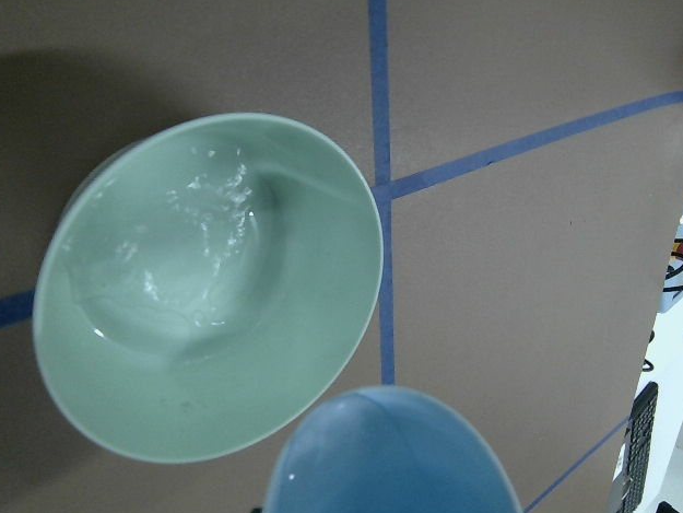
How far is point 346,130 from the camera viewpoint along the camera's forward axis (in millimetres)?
215

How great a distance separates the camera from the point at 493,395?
382mm

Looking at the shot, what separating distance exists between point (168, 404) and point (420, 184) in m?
0.154

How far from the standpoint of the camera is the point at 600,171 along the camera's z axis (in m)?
0.365

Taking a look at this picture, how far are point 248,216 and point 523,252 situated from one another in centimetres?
21.3

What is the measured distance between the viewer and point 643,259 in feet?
1.561

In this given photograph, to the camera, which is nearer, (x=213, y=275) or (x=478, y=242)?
(x=213, y=275)

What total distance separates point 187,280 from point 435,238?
14.1 centimetres

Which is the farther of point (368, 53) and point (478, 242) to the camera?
point (478, 242)

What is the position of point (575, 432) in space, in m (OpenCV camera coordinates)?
(0.244, 0.184, 0.526)

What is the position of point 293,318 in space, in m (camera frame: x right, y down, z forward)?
(-0.020, 0.026, 0.211)

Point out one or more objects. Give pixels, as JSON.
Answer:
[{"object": "water", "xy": [198, 213]}]

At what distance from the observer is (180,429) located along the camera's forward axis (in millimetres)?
174

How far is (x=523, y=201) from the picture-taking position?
31.7 cm

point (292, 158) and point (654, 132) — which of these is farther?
point (654, 132)

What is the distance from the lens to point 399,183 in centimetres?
24.5

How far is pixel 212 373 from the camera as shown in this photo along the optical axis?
0.198 meters

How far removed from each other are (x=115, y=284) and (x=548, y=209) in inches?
10.86
